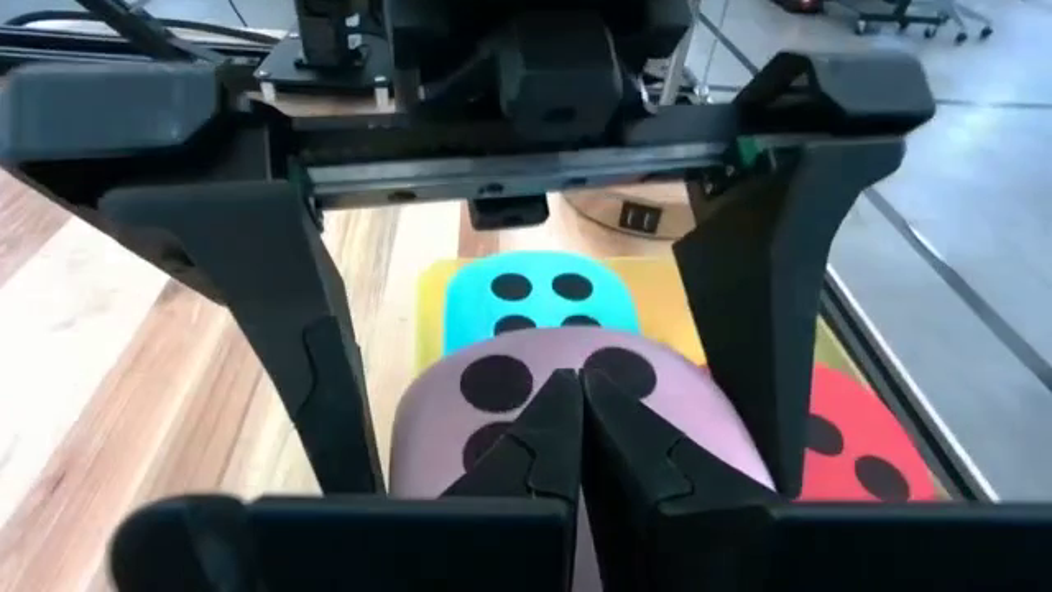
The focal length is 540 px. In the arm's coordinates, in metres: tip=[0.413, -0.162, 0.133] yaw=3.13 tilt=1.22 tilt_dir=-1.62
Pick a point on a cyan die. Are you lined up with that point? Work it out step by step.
Cyan die: at (535, 305)
Going straight down, the gripper lands: below the picture
Offset right in the picture: about -0.003 m
Offset up in the picture: about 0.087 m
Picture right, in the arm's axes = (cos(yaw), sin(yaw)) = (cos(3.13), sin(3.13)) = (-1.000, 0.012)
Picture up, in the arm's axes = (-sin(yaw), cos(yaw)) = (-0.012, -1.000)
Move = offset right * picture right + offset up * picture up = -0.003 * (-1.000, 0.012) + 0.087 * (-0.012, -1.000) = (0.002, -0.087) m
New position = tip + move = (0.413, -0.162) + (0.002, -0.087) = (0.415, -0.249) m
Length of the move = sqrt(0.002^2 + (-0.087)^2) = 0.087 m
Lined up (within 0.02 m)? 0.087 >= 0.02, so no
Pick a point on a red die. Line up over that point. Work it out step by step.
Red die: at (839, 434)
Going straight down, the gripper lands: below the picture
Offset right in the picture: about 0.101 m
Offset up in the picture: about 0.035 m
Picture right, in the arm's axes = (cos(yaw), sin(yaw)) = (cos(3.13), sin(3.13)) = (-1.000, 0.012)
Picture up, in the arm's axes = (-sin(yaw), cos(yaw)) = (-0.012, -1.000)
Move = offset right * picture right + offset up * picture up = 0.101 * (-1.000, 0.012) + 0.035 * (-0.012, -1.000) = (-0.101, -0.034) m
New position = tip + move = (0.413, -0.162) + (-0.101, -0.034) = (0.312, -0.196) m
Length of the move = sqrt((-0.101)^2 + (-0.034)^2) = 0.107 m
Lined up already (within 0.02 m)? 0.107 >= 0.02, so no
